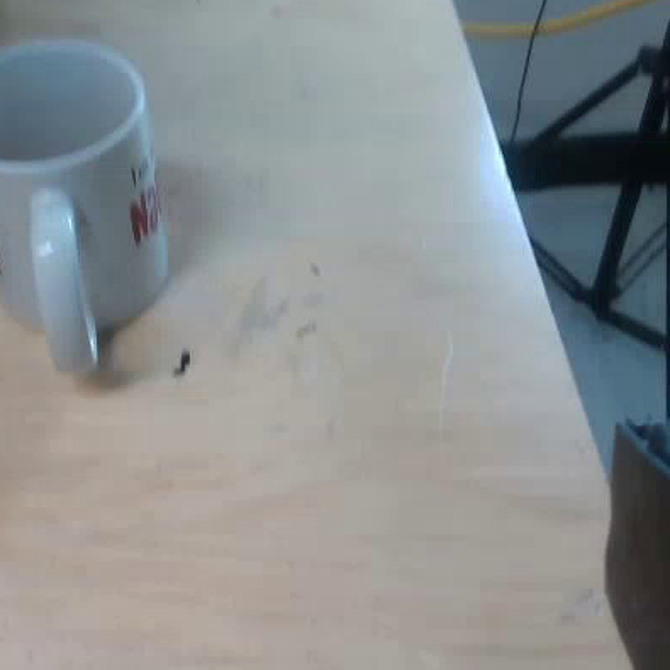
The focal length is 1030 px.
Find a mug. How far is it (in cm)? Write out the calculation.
Location: (46, 136)
Opposite edges: (19, 44), (109, 324)
Size in pixels = sqrt((109 - 19)**2 + (324 - 44)**2) = 294 px
Actual size ~ 12.4 cm
Depth = focal length * actual size / size in pixels = 1030 * 12.4 / 294 = 43.4 cm
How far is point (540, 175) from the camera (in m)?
1.599
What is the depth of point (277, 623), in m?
0.361
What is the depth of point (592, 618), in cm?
35.9
